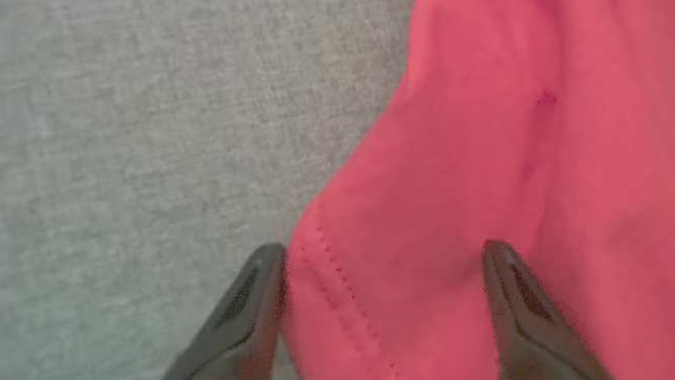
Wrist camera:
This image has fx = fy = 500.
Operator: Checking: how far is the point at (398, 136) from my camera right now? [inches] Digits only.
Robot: 3.9
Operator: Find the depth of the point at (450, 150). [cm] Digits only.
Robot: 10.2
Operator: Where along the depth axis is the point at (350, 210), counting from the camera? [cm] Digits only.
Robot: 9.8
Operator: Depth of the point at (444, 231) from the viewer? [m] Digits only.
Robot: 0.101
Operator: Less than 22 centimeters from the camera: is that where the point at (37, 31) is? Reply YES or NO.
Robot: YES
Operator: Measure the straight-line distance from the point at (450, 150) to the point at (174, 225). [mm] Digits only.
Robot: 56
